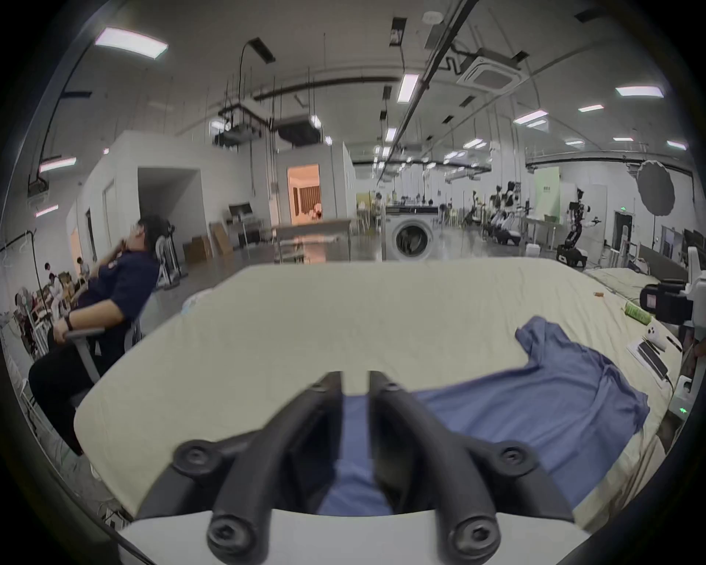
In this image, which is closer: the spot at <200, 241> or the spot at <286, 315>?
the spot at <286, 315>
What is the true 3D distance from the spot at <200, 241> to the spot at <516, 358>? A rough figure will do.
approx. 19 feet
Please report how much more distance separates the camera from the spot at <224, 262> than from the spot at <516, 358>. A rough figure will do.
approx. 12 feet
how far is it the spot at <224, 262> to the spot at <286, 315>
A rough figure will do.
approx. 14 feet
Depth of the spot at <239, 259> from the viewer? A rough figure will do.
approx. 14 feet
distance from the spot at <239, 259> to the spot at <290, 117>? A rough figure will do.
approx. 13 feet
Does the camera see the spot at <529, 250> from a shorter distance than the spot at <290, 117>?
yes
